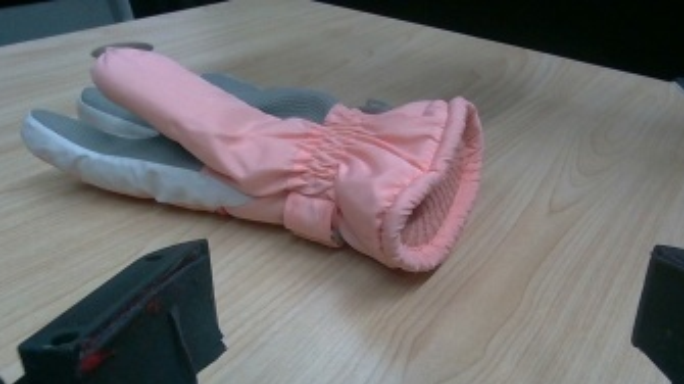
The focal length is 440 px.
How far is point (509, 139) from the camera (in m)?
0.277
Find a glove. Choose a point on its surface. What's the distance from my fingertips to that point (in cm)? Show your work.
Where the fingertips would meet: pixel (421, 274), depth ≈ 11.4 cm
Glove: pixel (364, 178), depth ≈ 16.3 cm
Ahead = object depth - fingertip depth = 16.3 - 11.4 = 4.9 cm
Right of the fingertips ≈ -1.7 cm
Down from the fingertips ≈ -3.2 cm
Straight-line distance = sqrt(ahead^2 + right^2 + down^2) = sqrt(4.9^2 + (-1.7)^2 + (-3.2)^2) = 6.1 cm
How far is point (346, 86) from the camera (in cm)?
33.6
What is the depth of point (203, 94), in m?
0.190
